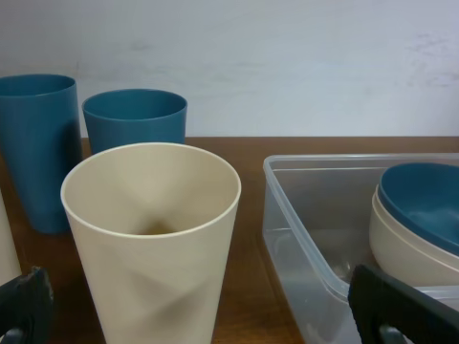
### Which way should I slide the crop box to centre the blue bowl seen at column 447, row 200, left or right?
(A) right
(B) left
(A)

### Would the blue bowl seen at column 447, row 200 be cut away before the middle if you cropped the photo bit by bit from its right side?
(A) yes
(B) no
(A)

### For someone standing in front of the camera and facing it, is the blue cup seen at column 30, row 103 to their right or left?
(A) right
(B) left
(A)

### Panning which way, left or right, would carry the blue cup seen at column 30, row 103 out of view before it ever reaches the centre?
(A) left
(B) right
(B)

